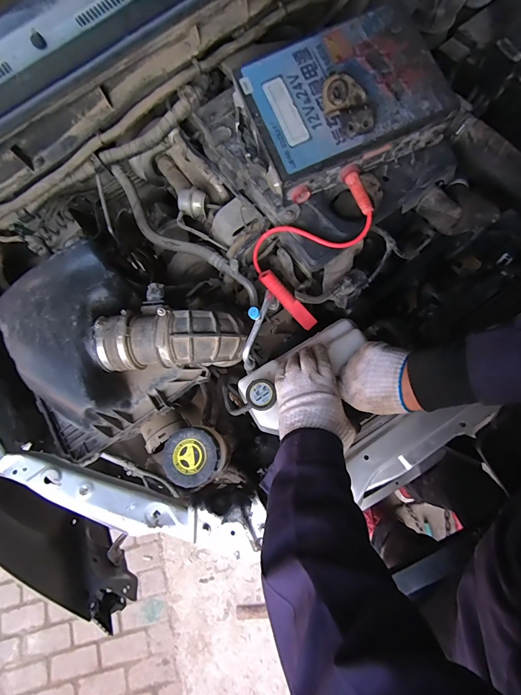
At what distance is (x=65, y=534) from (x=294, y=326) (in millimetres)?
650

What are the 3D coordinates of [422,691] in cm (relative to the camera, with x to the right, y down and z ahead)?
(9.1, 19.4, 18.6)

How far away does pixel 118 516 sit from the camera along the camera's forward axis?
477mm

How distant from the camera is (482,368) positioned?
36.9cm

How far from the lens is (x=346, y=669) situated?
19.8cm

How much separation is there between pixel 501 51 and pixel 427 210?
12.61 inches

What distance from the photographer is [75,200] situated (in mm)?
791

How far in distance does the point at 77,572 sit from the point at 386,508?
1.047 metres

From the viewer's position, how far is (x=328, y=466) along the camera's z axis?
1.240 ft

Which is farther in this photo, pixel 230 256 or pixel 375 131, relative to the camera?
pixel 230 256

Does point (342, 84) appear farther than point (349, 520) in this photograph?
Yes

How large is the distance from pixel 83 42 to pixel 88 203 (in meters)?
0.348

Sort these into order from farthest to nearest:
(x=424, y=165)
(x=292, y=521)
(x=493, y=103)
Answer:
1. (x=493, y=103)
2. (x=424, y=165)
3. (x=292, y=521)

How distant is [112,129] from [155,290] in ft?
1.058

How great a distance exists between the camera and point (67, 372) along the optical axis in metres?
0.494

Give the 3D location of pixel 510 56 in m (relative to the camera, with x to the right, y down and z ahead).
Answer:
(0.448, -0.521, 0.591)

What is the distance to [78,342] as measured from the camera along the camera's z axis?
1.645ft

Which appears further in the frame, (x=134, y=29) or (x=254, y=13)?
(x=254, y=13)

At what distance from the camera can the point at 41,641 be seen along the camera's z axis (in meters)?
1.353

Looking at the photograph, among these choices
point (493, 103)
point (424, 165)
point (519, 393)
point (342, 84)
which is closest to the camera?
point (519, 393)

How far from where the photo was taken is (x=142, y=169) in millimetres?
757

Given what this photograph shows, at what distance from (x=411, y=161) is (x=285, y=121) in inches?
8.87

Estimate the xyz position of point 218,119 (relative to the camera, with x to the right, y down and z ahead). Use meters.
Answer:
(-0.081, -0.438, 0.634)
